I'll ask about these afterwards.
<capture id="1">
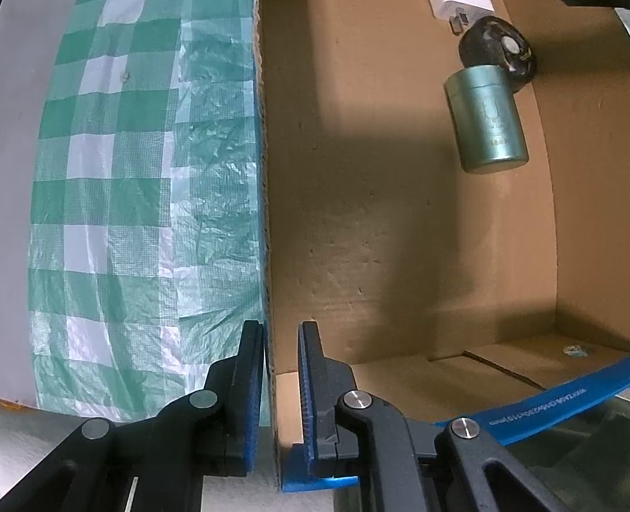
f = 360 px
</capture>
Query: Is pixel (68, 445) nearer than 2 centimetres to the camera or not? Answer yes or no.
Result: No
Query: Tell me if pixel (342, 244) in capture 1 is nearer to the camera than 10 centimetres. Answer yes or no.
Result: No
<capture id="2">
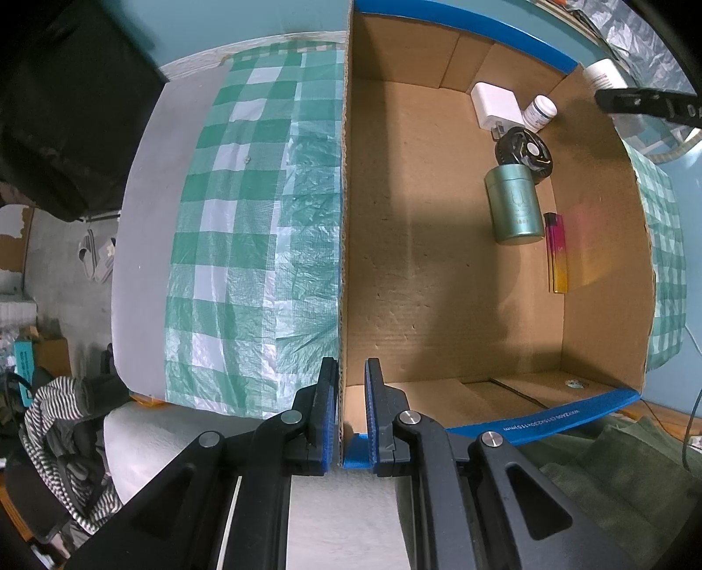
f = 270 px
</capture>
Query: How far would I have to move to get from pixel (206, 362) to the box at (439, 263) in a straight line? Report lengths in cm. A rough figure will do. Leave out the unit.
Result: 21
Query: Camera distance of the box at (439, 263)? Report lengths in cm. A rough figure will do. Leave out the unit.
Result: 21
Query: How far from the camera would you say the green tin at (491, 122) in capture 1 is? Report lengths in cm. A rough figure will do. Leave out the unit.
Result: 18
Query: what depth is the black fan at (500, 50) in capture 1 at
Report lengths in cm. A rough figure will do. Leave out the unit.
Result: 19
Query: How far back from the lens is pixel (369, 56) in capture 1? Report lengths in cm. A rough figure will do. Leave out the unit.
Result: 21
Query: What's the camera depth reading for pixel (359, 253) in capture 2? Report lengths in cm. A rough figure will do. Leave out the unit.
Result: 21
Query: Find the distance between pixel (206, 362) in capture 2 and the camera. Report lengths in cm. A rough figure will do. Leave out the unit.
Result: 21
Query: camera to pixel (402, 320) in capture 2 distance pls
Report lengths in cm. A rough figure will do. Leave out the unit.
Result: 21
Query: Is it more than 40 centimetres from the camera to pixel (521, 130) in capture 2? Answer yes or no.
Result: No
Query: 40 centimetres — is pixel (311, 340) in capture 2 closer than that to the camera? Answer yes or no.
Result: Yes
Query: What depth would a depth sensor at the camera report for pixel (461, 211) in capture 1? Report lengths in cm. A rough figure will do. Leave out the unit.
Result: 22
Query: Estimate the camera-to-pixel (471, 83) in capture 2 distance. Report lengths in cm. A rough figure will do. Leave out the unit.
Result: 19
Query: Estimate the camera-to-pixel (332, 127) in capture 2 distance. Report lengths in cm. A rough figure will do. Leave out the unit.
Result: 21
